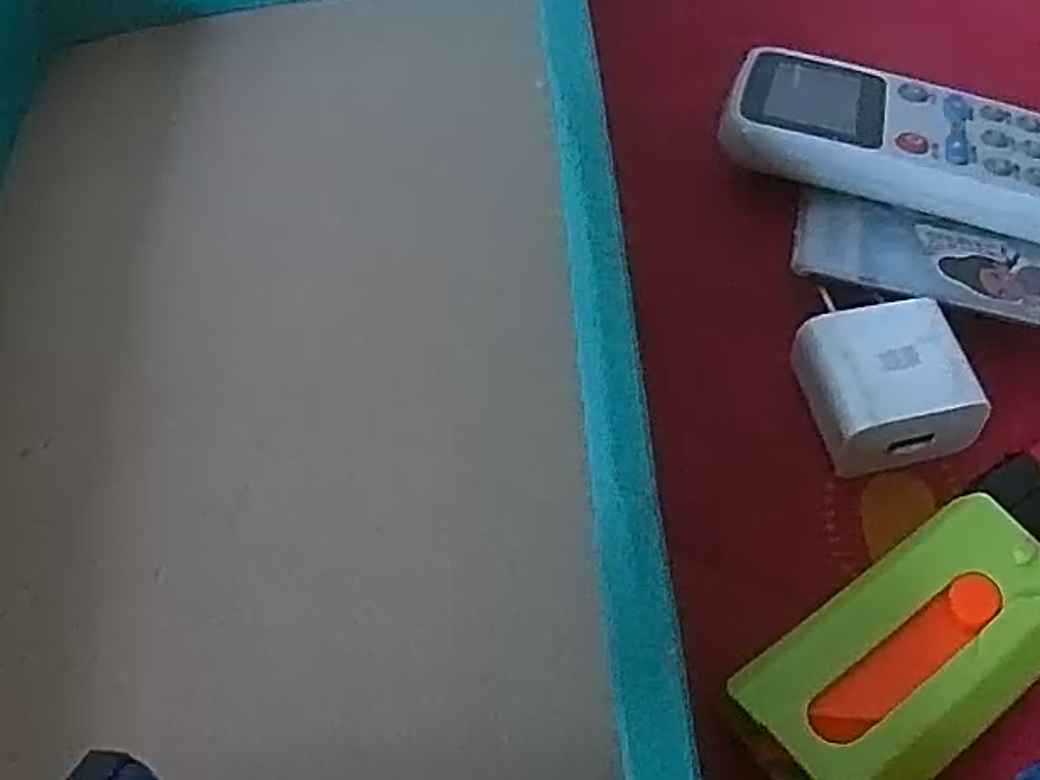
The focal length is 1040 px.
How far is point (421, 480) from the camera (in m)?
0.219
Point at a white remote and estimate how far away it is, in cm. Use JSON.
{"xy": [958, 157], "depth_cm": 23.5}
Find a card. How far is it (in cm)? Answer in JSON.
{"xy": [966, 272], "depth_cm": 22.6}
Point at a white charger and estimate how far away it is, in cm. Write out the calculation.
Location: (888, 390)
Edges: (859, 307), (922, 463)
Span in the image = √((922 - 859)² + (463 - 307)²) = 168 px
Actual span ≈ 3.6 cm
Depth = focal length · actual span / span in the image = 1040 · 3.6 / 168 = 22.3 cm
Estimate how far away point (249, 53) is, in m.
0.302
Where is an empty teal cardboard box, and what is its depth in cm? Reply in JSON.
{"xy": [620, 409], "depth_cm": 16.6}
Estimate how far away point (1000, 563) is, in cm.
18.5
